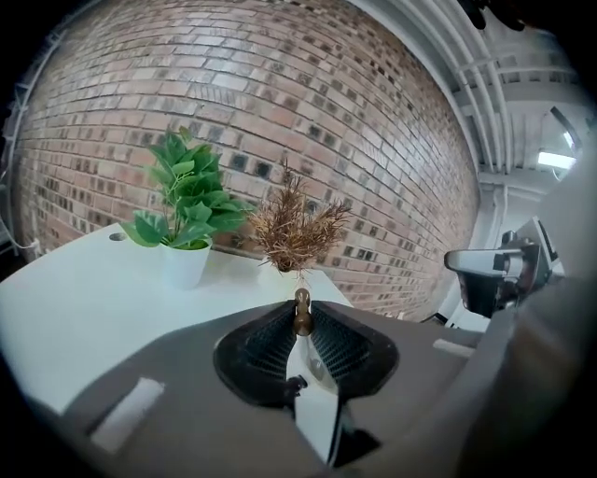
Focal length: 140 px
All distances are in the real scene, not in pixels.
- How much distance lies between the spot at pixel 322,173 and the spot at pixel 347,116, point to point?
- about 253 millimetres
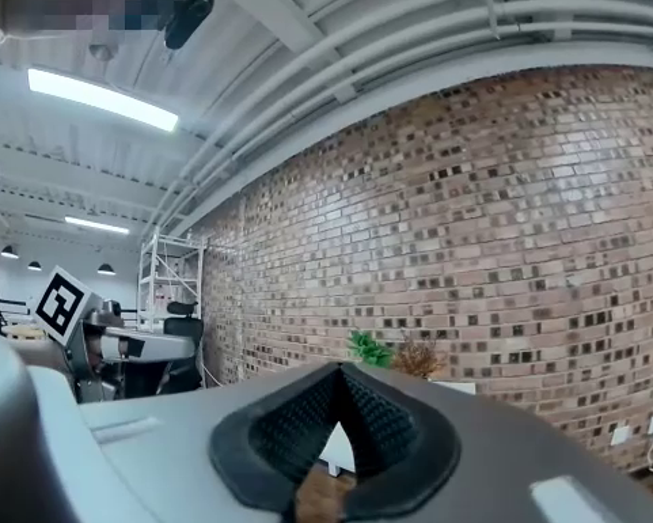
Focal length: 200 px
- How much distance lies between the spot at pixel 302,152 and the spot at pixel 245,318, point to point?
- about 1488 millimetres
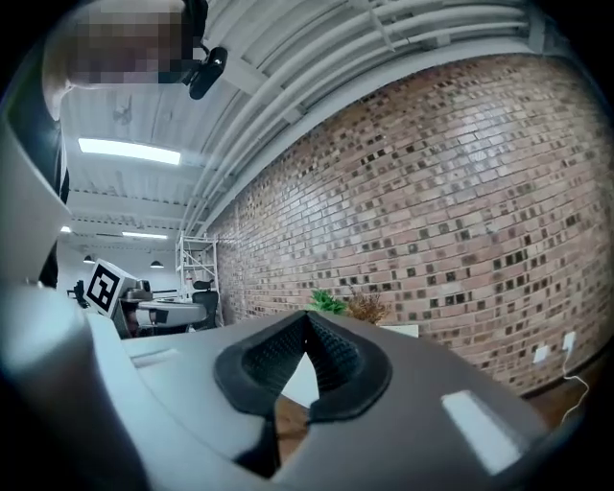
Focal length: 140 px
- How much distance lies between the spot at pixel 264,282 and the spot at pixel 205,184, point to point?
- about 1961 millimetres
